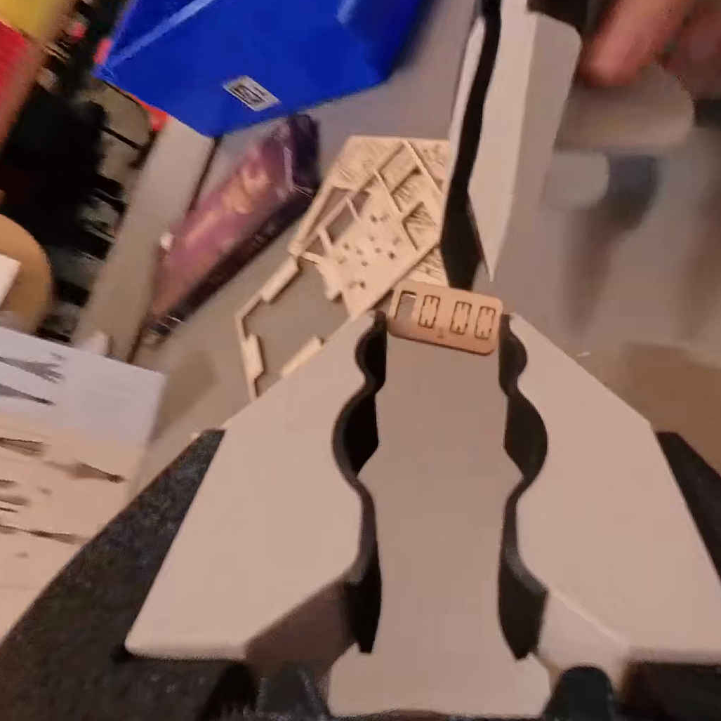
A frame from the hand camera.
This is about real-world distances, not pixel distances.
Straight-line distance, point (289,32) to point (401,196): 14 cm.
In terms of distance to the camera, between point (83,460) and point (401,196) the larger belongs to point (83,460).
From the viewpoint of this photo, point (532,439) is 9 cm away.
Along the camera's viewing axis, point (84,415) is 41 cm out.
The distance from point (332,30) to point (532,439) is 34 cm.
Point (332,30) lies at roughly 36 cm from the camera.
